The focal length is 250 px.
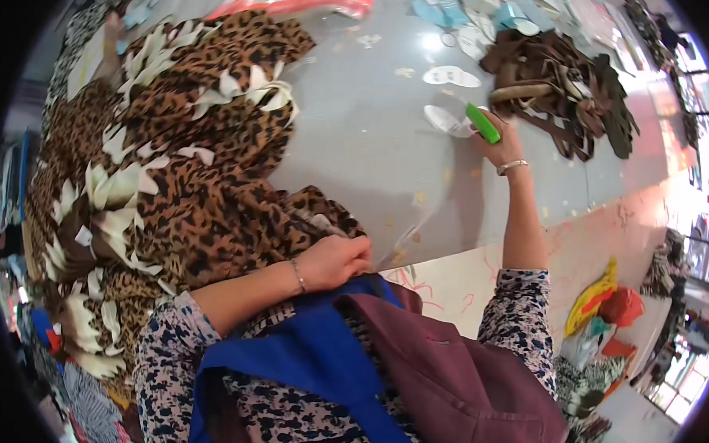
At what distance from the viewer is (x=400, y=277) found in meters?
1.267

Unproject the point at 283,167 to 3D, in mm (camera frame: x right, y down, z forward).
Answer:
(-133, -101, 436)

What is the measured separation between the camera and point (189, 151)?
0.359 metres

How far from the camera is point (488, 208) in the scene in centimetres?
45.4

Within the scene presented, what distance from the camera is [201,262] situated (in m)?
0.290

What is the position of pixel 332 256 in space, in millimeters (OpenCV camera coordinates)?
(-28, 45, 311)

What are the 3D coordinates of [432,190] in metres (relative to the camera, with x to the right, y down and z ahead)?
(0.147, -0.058, 0.442)

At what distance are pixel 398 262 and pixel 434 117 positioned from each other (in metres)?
0.293

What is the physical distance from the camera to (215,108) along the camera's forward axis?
36.7 cm

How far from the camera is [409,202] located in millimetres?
446

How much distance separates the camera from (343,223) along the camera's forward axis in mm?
433

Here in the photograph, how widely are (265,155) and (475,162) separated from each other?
1.332 ft

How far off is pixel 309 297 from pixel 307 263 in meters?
0.080

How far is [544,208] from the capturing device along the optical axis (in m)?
0.458

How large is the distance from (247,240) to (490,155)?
0.426 metres

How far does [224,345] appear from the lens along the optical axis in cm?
20.9
